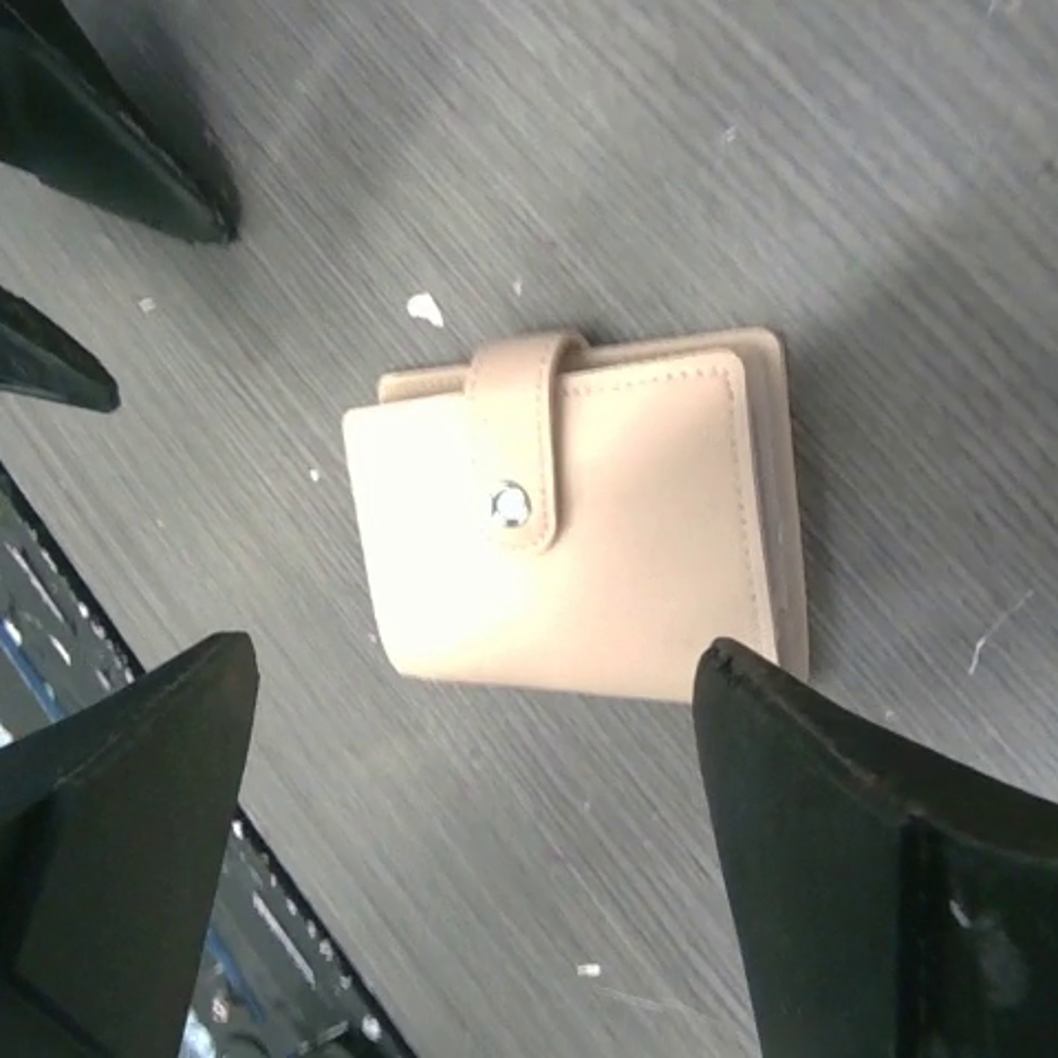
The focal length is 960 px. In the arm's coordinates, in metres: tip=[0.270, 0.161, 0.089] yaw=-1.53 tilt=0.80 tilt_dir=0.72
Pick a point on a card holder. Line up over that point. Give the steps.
Card holder: pixel (571, 472)
Spot straight below the gripper: (624, 561)
Offset right in the image ~ -0.012 m
Offset up in the image ~ 0.018 m
Image right, in the arm's axes = (cos(yaw), sin(yaw)) = (cos(-1.53), sin(-1.53)) = (0.041, -0.999)
Image up, in the arm's axes = (-sin(yaw), cos(yaw)) = (0.999, 0.041)
Move = offset right * image right + offset up * image up = -0.012 * (0.041, -0.999) + 0.018 * (0.999, 0.041) = (0.017, 0.013) m
Goal = tip + move = (0.270, 0.161) + (0.017, 0.013) = (0.287, 0.174) m
Distance to move = sqrt(0.017**2 + 0.013**2) = 0.021 m
Lined up before the move (within 0.02 m)? 0.021 >= 0.02, so no
